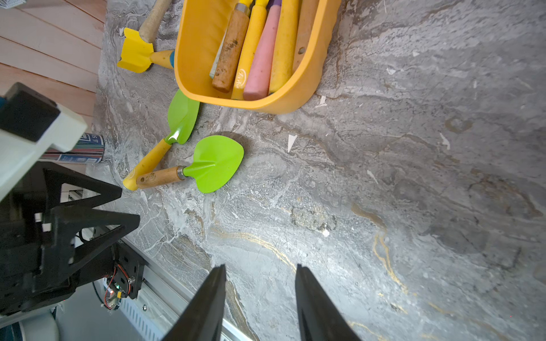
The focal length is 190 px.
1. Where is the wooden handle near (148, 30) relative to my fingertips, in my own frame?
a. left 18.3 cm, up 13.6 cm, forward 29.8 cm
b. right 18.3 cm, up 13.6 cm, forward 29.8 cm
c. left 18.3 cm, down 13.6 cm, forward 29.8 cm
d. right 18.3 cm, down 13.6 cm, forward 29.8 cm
a
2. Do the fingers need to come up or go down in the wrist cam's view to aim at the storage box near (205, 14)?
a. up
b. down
a
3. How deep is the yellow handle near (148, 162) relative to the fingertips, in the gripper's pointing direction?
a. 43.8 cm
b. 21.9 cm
b
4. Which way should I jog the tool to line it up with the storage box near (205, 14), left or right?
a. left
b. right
a
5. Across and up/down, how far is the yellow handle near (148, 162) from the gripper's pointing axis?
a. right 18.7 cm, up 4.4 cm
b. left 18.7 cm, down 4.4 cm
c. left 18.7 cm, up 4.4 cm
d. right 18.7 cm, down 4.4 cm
b
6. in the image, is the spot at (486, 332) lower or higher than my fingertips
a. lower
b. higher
a
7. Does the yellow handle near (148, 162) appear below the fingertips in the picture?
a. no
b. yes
a
